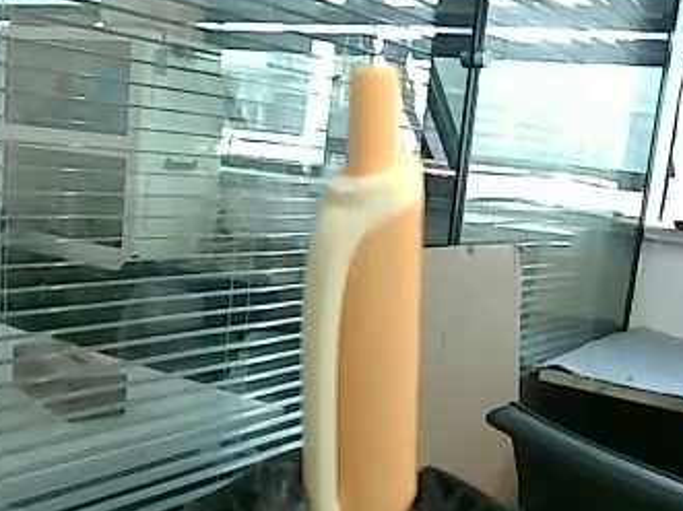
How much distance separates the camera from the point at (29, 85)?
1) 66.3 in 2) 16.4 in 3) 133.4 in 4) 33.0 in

4

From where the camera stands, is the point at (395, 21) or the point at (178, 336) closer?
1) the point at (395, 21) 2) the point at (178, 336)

2

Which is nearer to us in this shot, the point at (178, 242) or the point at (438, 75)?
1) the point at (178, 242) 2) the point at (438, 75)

1

